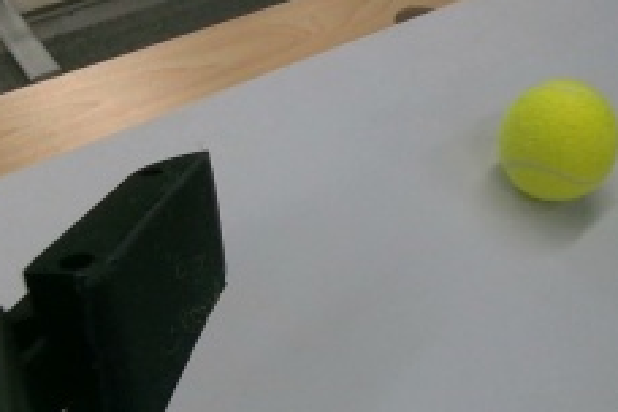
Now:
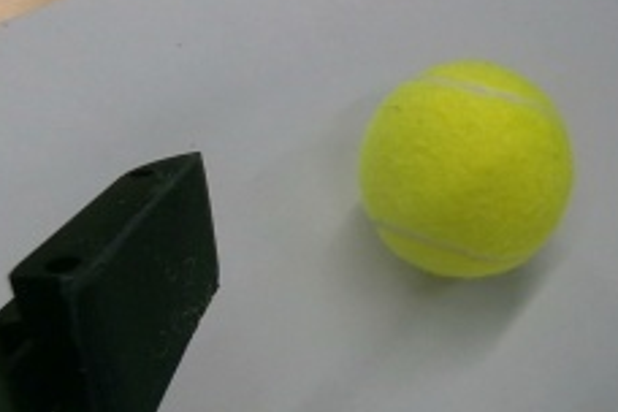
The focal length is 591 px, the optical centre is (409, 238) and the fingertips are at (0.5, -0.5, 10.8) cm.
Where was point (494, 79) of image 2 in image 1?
[575, 85]
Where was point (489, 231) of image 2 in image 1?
[572, 161]
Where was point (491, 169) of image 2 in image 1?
[574, 126]
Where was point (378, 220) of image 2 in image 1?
[509, 163]
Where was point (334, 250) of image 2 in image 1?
[476, 191]
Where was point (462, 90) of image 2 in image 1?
[558, 89]
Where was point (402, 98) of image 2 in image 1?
[526, 95]
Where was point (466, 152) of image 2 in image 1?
[560, 118]
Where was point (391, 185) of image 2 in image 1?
[520, 137]
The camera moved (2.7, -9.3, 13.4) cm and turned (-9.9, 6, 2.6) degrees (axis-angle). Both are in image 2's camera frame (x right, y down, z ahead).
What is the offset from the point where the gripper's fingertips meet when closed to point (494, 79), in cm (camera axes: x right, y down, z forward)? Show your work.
Same point in image 1: (575, 85)
Lens distortion: small
With the camera's turn undone = (575, 85) rotated by (9.9, -6, -2.6) degrees = (508, -32)
Parallax in y = -32 - 79 = -111 px
Pixels from centre = -32 - 238 = -270 px
Depth = (focal length * move down - pixels from centre * move ahead) / parallax = (591 * (-9.3) - (-270) * 13.4) / (-111) = (-5496.3 - (-3618)) / (-111) = -1878.3 / (-111) = 16.9 cm
Right of the camera = (x - centre x) * depth / focal length = (494 - 409) * 16.9 / 591 = 2.4 cm
Down from the camera = (y - centre y) * depth / focal length = (79 - 238) * 16.9 / 591 = -4.5 cm
From the fingertips = (right, down, depth) - fingertips = (2.4, -4.5, 16.9) - (0.5, -0.5, 10.8) = (1.9, -4.0, 6.1) cm
Is that point where the fingertips would close? no
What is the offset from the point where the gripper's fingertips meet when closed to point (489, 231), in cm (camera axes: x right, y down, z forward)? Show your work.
Same point in image 1: (572, 161)
Lens distortion: small
With the camera's turn undone = (572, 161) rotated by (9.9, -6, -2.6) degrees = (506, 51)
Parallax in y = 51 - 231 = -180 px
Pixels from centre = 51 - 238 = -187 px
Depth = (focal length * move down - pixels from centre * move ahead) / parallax = (591 * (-9.3) - (-187) * 13.4) / (-180) = (-5496.3 - (-2505.8)) / (-180) = -2990.5 / (-180) = 16.6 cm
Right of the camera = (x - centre x) * depth / focal length = (489 - 409) * 16.6 / 591 = 2.2 cm
Down from the camera = (y - centre y) * depth / focal length = (231 - 238) * 16.6 / 591 = -0.2 cm
From the fingertips = (right, down, depth) - fingertips = (2.2, -0.2, 16.6) - (0.5, -0.5, 10.8) = (1.7, 0.3, 5.8) cm
Is that point where the fingertips would close? no
